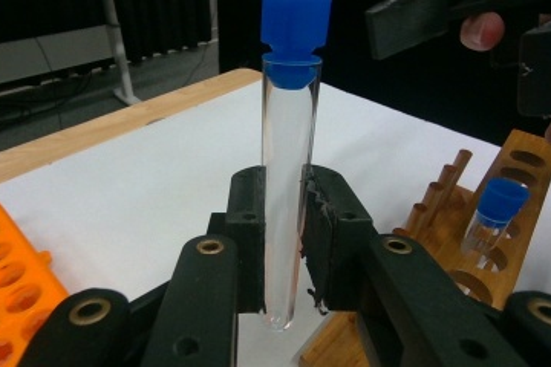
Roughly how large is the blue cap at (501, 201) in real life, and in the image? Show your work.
True size ≈ 2.0 cm
Endpoints: (493, 219), (512, 181)
Apparent size = √((512 − 493)² + (219 − 181)²) = 42 px
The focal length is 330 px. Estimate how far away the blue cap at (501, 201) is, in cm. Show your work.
Distance from the camera = focal length × true size / apparent size = 330 × 2.0 / 42 = 15.7 cm
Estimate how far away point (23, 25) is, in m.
1.653
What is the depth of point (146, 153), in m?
0.377
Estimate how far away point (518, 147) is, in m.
0.250
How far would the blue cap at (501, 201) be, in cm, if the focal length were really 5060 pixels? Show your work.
Distance from the camera = focal length × true size / apparent size = 5060 × 2.0 / 42 = 241.0 cm
